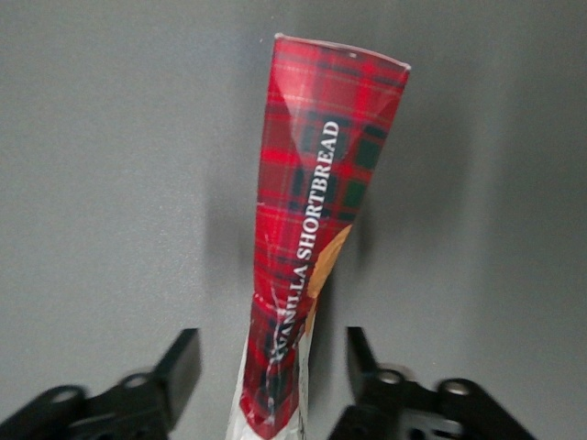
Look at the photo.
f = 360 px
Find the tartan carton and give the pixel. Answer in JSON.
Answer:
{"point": [317, 229]}
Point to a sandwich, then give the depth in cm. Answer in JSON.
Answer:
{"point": null, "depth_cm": null}
